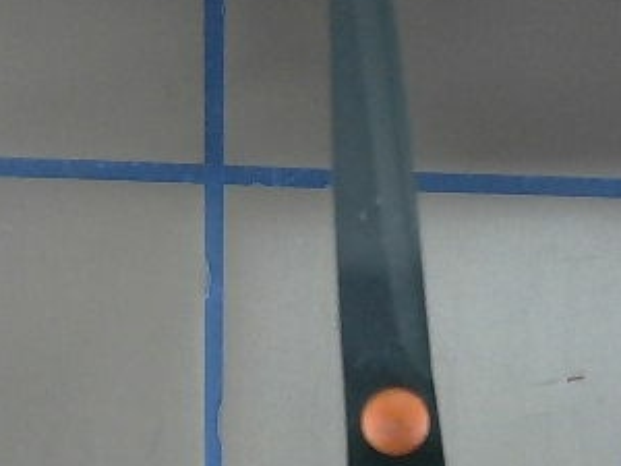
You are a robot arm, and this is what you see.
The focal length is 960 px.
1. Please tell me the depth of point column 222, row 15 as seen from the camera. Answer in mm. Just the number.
484
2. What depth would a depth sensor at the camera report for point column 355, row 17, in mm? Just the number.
163
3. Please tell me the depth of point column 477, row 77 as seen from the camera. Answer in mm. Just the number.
486
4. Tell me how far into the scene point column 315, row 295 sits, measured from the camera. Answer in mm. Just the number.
500
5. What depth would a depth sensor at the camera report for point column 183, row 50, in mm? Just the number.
486
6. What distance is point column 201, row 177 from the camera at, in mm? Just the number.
495
